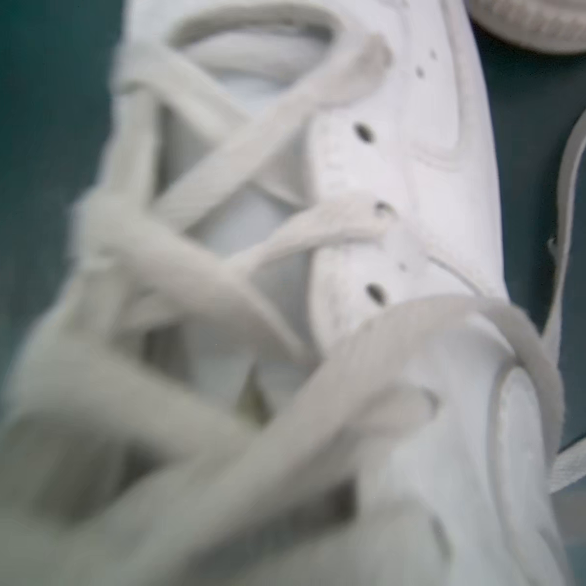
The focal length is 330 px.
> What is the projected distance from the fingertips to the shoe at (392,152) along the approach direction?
0.3 inches.
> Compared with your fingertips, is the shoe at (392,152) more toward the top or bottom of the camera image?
The shoe at (392,152) is closer to the top edge than the fingertips.
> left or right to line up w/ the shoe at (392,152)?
Right, I think.
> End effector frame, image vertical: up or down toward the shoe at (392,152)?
Direction: up.
